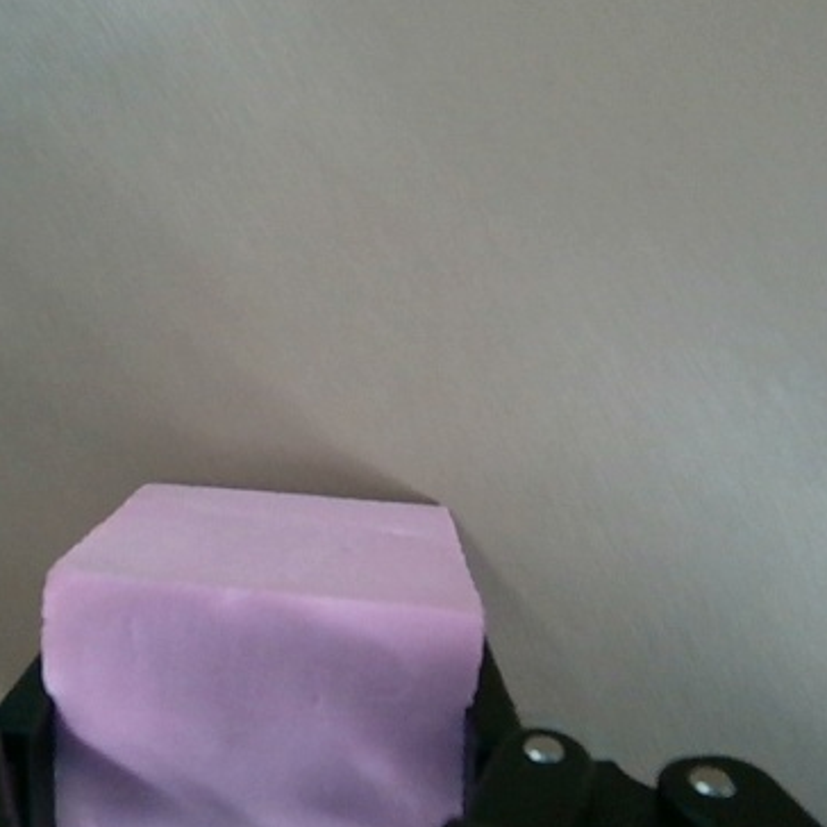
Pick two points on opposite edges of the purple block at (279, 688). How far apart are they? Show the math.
True span ≈ 5.8 cm
Edge pixels: (48, 688), (473, 688)
Span in pixels = 473 − 48 = 425 px
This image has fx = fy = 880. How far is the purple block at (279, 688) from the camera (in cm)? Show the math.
Depth = focal length × true span / span in pixels = 880 × 5.8 / 425 = 12.0 cm
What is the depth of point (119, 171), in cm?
17.5
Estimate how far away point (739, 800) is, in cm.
10.1
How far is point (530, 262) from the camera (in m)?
0.176
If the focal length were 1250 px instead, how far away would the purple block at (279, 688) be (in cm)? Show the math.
Depth = focal length × true span / span in pixels = 1250 × 5.8 / 425 = 17.1 cm
